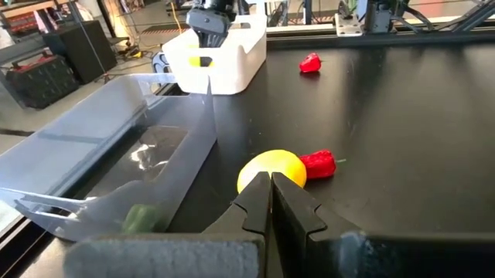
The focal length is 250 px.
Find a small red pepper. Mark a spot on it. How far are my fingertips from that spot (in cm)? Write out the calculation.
Where the fingertips would meet: at (272, 185), depth ≈ 11.0 cm
Small red pepper: at (310, 66), depth ≈ 43.7 cm
Ahead = object depth - fingertip depth = 43.7 - 11.0 = 32.7 cm
Right of the fingertips ≈ 9.7 cm
Down from the fingertips ≈ -15.1 cm
Distance = √(ahead² + right² + down²) = √(32.7² + 9.7² + (-15.1)²) = 37.3 cm
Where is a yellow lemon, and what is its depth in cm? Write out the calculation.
Pixel: (277, 161)
Edges: (240, 172), (305, 167)
Span in pixels = √((305 - 240)² + (172 - 167)²) = 65 px
Real span ≈ 5.7 cm
Depth = focal length × real span / span in pixels = 250 × 5.7 / 65 = 21.9 cm
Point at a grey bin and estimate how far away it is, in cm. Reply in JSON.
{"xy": [168, 116], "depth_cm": 34.6}
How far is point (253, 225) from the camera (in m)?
0.06
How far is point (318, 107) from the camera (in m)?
0.35
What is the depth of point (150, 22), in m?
4.34
